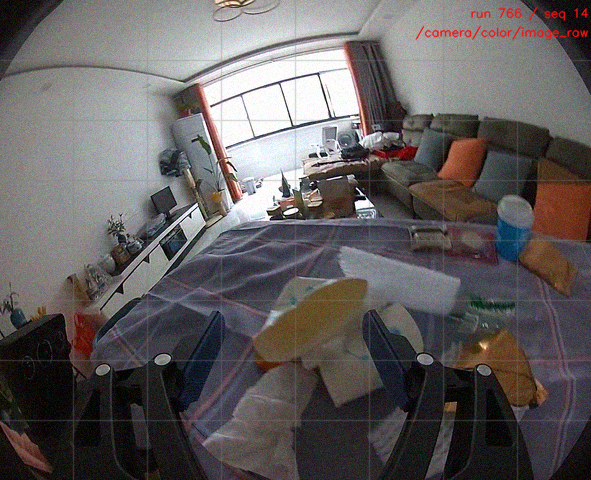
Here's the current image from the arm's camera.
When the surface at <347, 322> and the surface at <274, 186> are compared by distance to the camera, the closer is the surface at <347, 322>.
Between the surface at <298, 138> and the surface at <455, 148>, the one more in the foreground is the surface at <455, 148>.
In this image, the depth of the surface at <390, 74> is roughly 8.3 ft.
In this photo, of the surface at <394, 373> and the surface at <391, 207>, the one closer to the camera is the surface at <394, 373>.
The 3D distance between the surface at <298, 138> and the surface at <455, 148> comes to 12.5 ft.
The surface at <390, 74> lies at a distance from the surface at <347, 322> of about 13.3 ft.
